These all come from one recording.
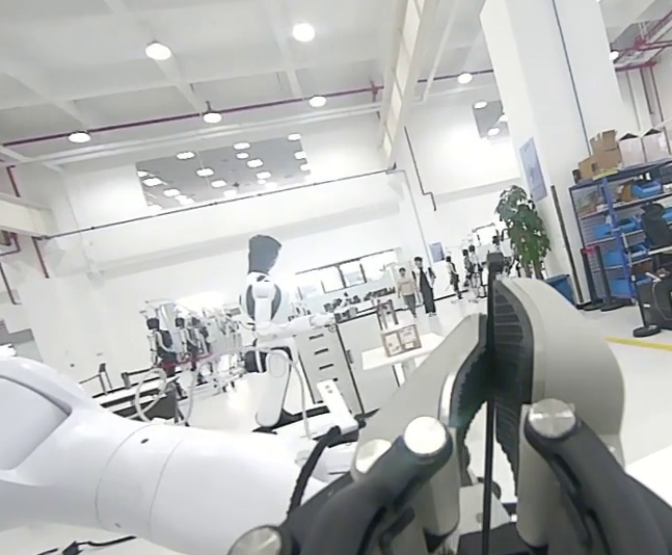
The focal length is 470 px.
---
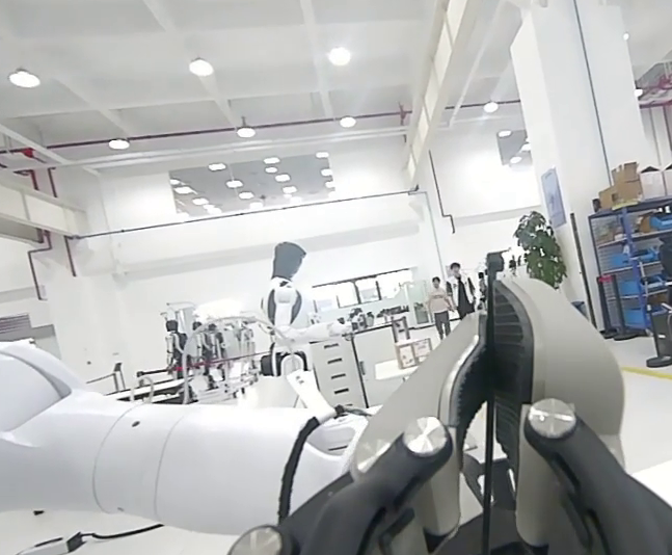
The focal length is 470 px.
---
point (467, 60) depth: 6.1m.
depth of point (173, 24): 5.9m.
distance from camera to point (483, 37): 5.7m.
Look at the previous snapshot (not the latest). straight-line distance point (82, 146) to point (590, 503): 8.9m.
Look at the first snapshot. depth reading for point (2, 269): 8.1m.
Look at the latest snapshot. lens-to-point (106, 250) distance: 8.0m.
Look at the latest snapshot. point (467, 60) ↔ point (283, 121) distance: 3.0m.
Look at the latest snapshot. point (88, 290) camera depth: 8.0m.
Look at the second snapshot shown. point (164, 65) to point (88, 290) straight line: 3.4m.
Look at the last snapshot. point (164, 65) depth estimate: 6.5m.
